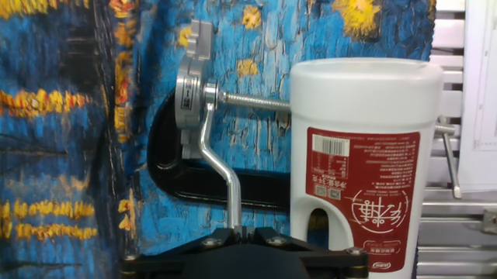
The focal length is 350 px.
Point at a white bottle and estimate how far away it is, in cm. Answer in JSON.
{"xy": [365, 100], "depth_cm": 27.8}
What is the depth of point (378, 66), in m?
0.296
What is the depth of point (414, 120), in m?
0.279
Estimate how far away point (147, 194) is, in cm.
42.0
